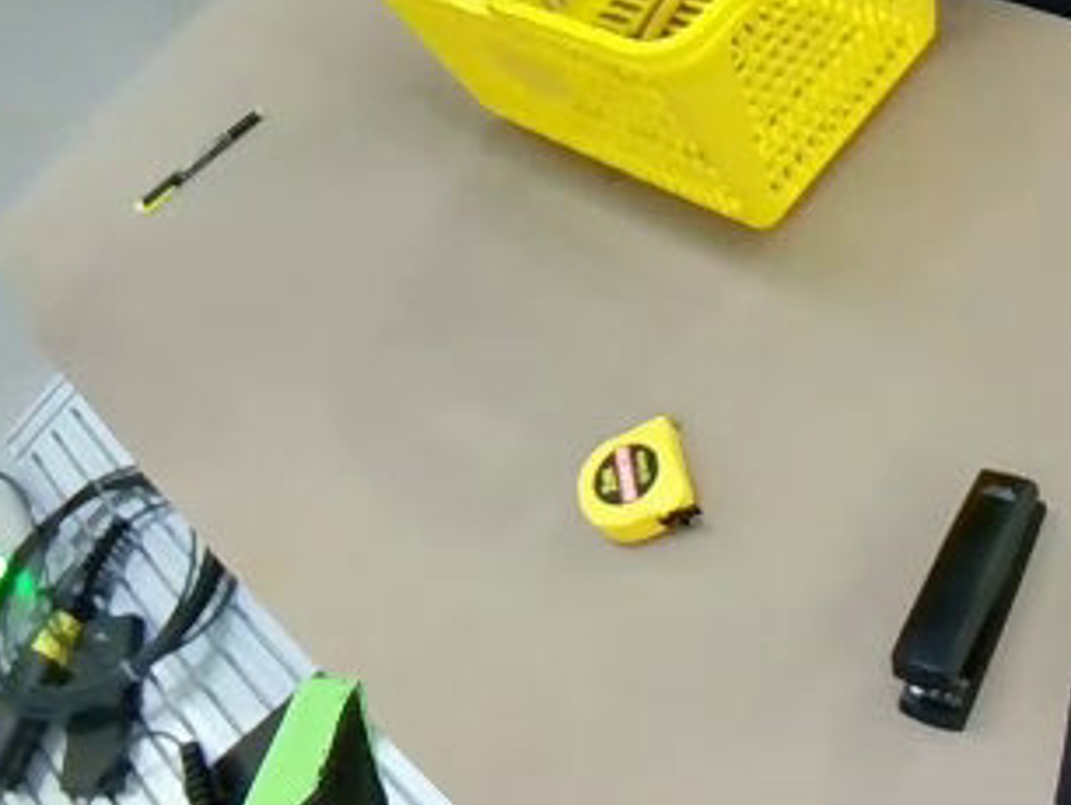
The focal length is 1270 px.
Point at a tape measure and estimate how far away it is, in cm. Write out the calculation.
Pixel: (638, 491)
Edge pixels: (582, 502), (689, 466)
Apparent size = sqrt((689 - 582)^2 + (502 - 466)^2) = 113 px
Actual size: about 6.0 cm
Depth = focal length * actual size / apparent size = 1270 * 6.0 / 113 = 67.4 cm
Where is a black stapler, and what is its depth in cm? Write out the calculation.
Pixel: (950, 638)
Edge pixels: (917, 720), (1009, 478)
Apparent size = sqrt((1009 - 917)^2 + (720 - 478)^2) = 259 px
Actual size: about 11.9 cm
Depth = focal length * actual size / apparent size = 1270 * 11.9 / 259 = 58.4 cm
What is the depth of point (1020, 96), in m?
0.76
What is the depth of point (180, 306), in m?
0.91
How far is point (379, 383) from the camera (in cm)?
79.7
